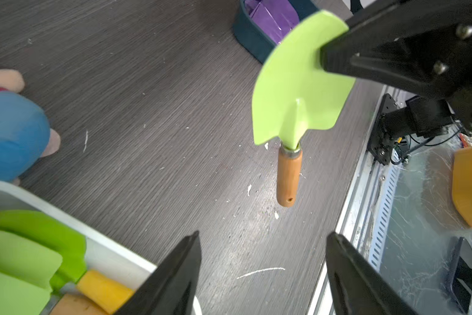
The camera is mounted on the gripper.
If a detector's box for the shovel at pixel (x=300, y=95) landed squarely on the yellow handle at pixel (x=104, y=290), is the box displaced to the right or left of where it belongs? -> left
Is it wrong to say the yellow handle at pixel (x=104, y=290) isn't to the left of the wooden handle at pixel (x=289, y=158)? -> yes
